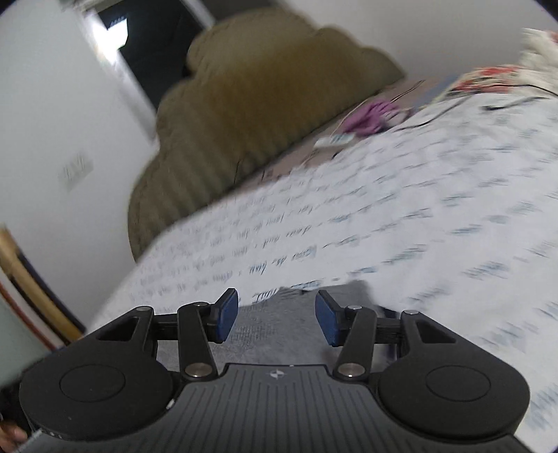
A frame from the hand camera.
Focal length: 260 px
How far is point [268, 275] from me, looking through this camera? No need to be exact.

14 inches

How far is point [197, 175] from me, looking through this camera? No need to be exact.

42 inches

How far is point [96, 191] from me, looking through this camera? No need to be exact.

36 inches

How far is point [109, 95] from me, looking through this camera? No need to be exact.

34 inches

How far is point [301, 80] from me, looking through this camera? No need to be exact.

47 inches

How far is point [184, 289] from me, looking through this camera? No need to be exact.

19 inches

